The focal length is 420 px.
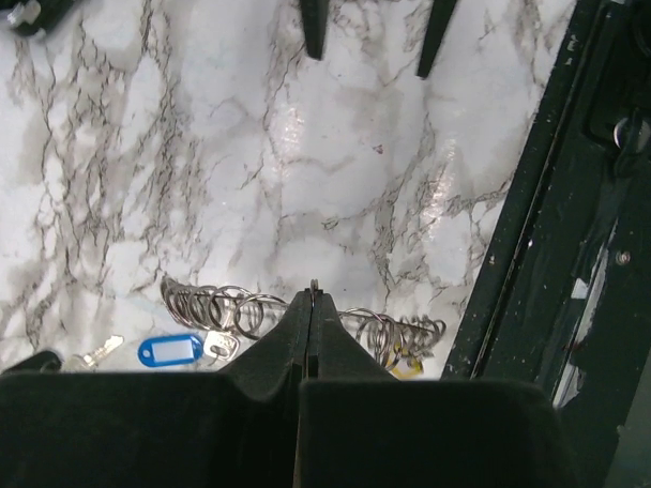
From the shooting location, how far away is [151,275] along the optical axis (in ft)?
1.04

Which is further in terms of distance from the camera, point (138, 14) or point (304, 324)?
point (138, 14)

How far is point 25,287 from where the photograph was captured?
315 mm

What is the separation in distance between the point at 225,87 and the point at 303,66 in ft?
0.20

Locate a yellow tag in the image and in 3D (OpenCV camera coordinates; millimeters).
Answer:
[411,364], at (67, 94, 324)

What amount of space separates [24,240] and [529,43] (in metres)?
0.42

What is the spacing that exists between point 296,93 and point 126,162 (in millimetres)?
139

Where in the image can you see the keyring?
[217, 308]

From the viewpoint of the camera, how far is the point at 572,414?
0.33 metres

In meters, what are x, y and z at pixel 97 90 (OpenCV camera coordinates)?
(-0.172, -0.116, 0.319)

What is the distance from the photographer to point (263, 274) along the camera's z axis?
12.64 inches

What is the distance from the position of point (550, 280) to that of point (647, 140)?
13.4 cm

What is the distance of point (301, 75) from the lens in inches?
12.75

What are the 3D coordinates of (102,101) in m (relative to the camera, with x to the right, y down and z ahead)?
(-0.169, -0.108, 0.319)

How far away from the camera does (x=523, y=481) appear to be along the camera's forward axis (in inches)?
1.11

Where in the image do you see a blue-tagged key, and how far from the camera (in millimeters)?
(169,351), 315 millimeters

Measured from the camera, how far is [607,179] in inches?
13.05

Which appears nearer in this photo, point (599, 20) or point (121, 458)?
point (121, 458)

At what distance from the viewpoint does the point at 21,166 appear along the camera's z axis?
1.039ft

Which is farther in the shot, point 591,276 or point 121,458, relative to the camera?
point 591,276
